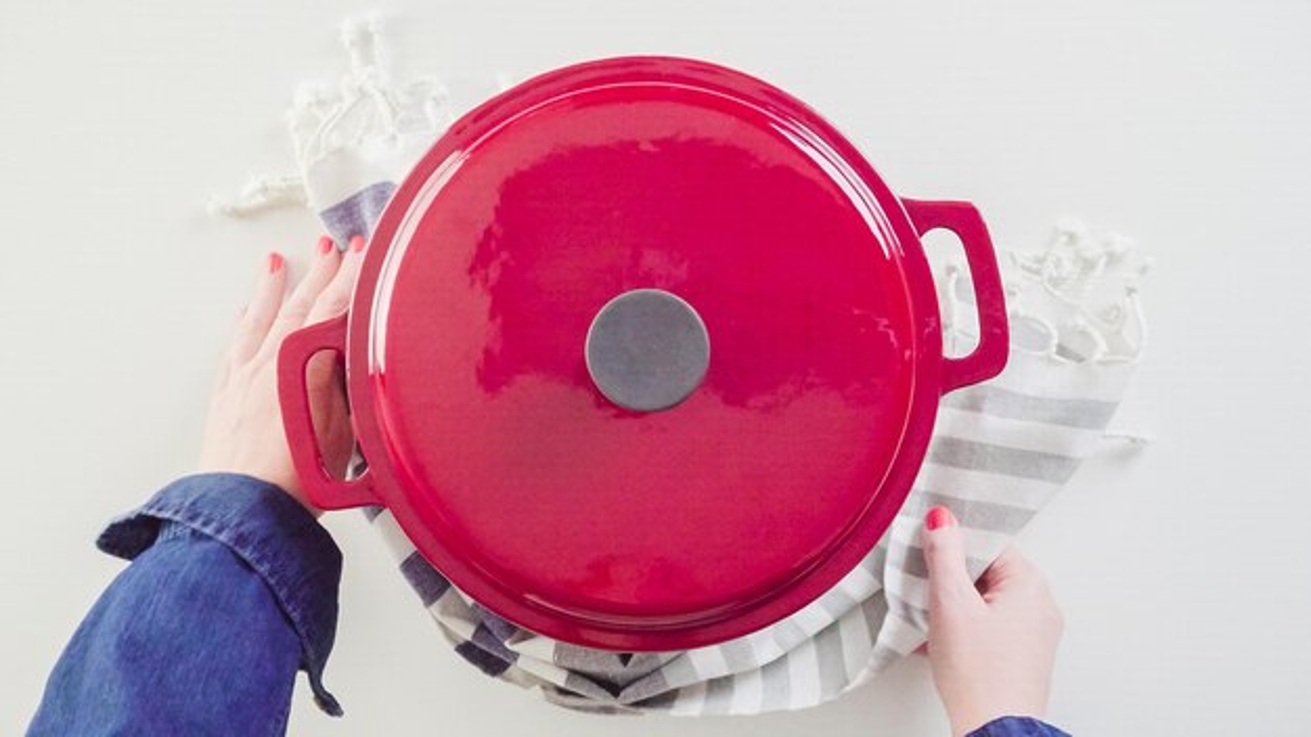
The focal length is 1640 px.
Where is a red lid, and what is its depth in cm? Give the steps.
Location: (646, 356)
Edges: (629, 645), (658, 59)
Apparent size = √((658 - 629)² + (645 - 59)²) = 587 px
True size ≈ 26.8 cm
Depth = focal length × true size / apparent size = 1640 × 26.8 / 587 = 74.9 cm
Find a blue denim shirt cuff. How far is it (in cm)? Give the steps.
Location: (254, 543)
Edges: (164, 488), (336, 612)
Apparent size = √((336 - 164)² + (612 - 488)²) = 212 px
True size ≈ 10.8 cm
Depth = focal length × true size / apparent size = 1640 × 10.8 / 212 = 83.5 cm
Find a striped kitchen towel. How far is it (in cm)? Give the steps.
Location: (889, 587)
Edges: (216, 204), (1033, 511)
Apparent size = √((1033 - 216)² + (511 - 204)²) = 873 px
True size ≈ 47.4 cm
Depth = focal length × true size / apparent size = 1640 × 47.4 / 873 = 89.0 cm
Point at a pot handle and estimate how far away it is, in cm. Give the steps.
Location: (983, 289)
Edges: (951, 204), (989, 377)
Apparent size = √((989 - 951)² + (377 - 204)²) = 177 px
True size ≈ 8.4 cm
Depth = focal length × true size / apparent size = 1640 × 8.4 / 177 = 77.8 cm
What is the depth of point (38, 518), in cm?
95.3
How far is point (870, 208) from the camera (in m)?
0.763
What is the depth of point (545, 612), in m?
0.775
